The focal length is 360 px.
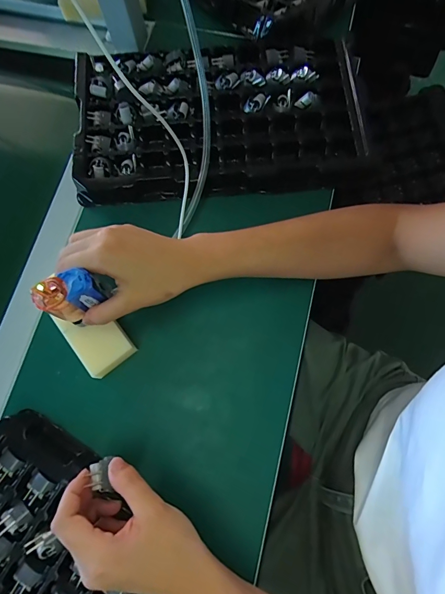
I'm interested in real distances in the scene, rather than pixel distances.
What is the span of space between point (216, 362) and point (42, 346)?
0.194 m

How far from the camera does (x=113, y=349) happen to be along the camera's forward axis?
37.4cm

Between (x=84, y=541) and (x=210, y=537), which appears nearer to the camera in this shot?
(x=84, y=541)

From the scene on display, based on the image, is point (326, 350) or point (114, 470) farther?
point (326, 350)

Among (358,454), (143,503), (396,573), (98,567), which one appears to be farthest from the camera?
(358,454)

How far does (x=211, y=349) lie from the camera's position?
15.70 inches

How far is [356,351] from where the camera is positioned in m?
0.552

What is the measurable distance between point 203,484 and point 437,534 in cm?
20.8

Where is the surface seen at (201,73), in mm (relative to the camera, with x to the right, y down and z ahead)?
(-23, -250, 403)

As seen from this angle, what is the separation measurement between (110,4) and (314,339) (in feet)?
1.707

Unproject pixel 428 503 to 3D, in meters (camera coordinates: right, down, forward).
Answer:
(0.142, 0.142, 0.249)

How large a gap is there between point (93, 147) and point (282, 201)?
0.794ft

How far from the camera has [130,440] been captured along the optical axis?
1.237ft

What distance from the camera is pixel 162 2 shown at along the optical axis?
0.522 m

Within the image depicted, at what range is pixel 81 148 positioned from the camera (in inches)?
16.87

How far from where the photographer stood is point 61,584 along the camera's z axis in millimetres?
322

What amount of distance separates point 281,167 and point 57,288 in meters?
0.281

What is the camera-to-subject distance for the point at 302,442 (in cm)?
55.3

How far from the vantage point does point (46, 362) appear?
0.397m

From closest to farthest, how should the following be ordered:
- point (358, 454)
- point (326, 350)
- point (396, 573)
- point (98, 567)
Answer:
point (98, 567) → point (396, 573) → point (358, 454) → point (326, 350)

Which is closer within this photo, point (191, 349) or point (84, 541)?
point (84, 541)

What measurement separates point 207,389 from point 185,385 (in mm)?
24

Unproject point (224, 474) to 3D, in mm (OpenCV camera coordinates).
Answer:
(2, 180, 365)
